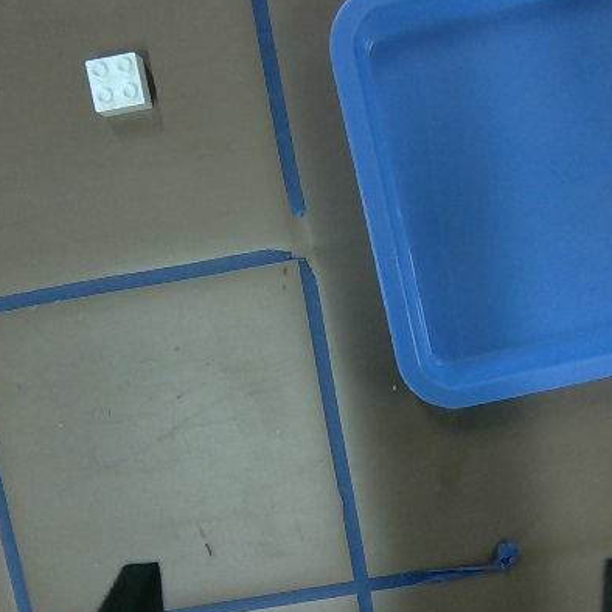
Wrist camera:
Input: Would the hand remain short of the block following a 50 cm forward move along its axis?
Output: no
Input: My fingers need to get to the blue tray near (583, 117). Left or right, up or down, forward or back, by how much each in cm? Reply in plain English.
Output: It's 14.8 cm right, 14.7 cm up and 32.4 cm forward.
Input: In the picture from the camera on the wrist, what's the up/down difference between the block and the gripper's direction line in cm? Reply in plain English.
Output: Target offset 16.8 cm up.
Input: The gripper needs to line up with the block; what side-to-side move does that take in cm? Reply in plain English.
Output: It's 14.8 cm left.
